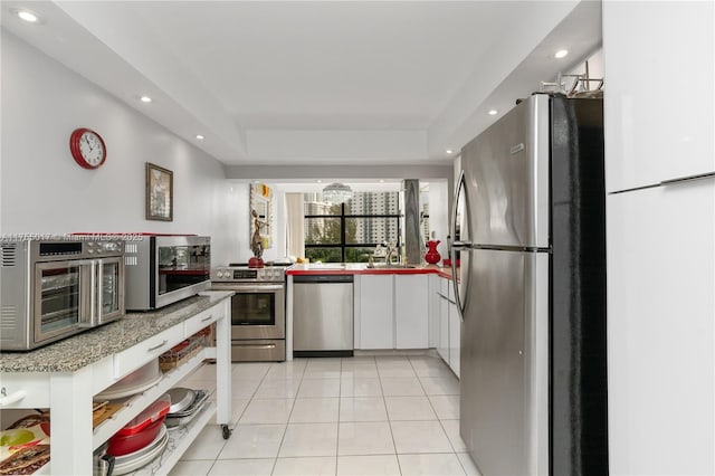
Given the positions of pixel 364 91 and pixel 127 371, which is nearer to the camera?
pixel 127 371

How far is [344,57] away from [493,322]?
6.13ft

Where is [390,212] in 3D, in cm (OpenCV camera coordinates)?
(69, -53, 820)

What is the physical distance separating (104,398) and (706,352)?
1.89 metres

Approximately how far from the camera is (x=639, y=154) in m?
1.02

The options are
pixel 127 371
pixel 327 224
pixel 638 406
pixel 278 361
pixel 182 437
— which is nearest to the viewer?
pixel 638 406

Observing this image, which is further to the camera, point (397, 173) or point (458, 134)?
point (397, 173)

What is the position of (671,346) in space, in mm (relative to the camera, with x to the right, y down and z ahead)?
(752, 260, 938)

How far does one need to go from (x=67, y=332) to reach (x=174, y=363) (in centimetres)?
59

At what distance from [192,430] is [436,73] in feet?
8.85

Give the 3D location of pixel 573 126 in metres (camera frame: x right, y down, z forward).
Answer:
(0.76, -0.39, 1.39)

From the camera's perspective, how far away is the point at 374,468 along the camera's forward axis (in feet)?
6.63

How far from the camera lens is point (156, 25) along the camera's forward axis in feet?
7.05

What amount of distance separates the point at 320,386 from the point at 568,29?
2.88 meters

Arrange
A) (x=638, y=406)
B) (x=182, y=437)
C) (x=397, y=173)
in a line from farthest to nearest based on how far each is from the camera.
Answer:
1. (x=397, y=173)
2. (x=182, y=437)
3. (x=638, y=406)

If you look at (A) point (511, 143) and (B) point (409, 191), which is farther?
(B) point (409, 191)

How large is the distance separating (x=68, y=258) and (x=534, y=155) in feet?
5.52

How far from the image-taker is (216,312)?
2.26 meters

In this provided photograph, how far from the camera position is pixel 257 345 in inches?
152

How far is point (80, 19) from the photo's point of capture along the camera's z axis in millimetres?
1631

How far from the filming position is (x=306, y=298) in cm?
403

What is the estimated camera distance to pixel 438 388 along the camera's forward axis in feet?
10.4

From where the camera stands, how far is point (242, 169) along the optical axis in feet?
15.3
